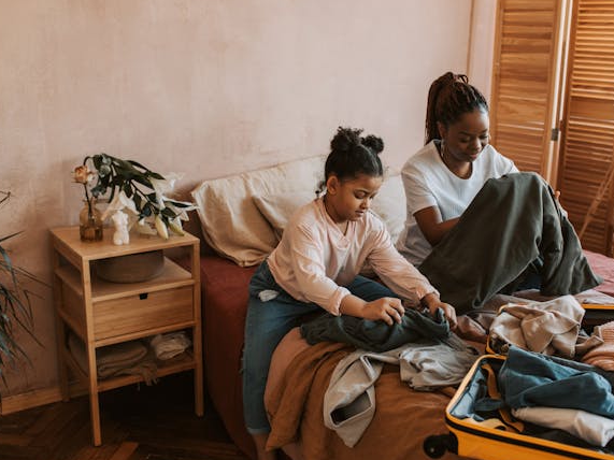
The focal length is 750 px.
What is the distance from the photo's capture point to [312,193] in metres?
2.86

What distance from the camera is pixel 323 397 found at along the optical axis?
1834mm

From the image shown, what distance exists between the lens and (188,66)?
2.71 metres

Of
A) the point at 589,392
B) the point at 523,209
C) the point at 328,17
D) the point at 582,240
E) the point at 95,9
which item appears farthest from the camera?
the point at 582,240

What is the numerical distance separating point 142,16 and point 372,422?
1627mm

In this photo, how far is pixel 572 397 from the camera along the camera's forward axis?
4.75 feet

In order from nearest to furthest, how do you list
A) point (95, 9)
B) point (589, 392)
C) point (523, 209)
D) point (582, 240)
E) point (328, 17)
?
point (589, 392)
point (523, 209)
point (95, 9)
point (328, 17)
point (582, 240)

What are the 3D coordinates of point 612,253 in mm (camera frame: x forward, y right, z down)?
(3384, 1398, 106)

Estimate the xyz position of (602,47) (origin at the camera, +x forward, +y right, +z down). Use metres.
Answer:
(3.34, 1.34, -0.83)

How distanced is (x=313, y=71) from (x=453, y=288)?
129cm

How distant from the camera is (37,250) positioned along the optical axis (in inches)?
101

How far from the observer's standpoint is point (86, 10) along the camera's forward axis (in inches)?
97.9

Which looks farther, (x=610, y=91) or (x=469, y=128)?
(x=610, y=91)

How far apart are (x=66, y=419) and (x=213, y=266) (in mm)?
710

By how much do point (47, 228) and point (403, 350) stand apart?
1362 mm

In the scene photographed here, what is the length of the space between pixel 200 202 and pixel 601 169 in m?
1.88

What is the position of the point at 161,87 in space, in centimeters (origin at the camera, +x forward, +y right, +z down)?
(268, -51, -50)

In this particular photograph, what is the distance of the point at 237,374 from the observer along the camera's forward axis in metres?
2.31

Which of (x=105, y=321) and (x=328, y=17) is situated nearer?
(x=105, y=321)

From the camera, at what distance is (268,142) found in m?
2.97

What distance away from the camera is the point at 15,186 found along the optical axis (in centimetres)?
248

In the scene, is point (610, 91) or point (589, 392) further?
point (610, 91)

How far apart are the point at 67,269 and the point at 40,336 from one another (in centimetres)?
27
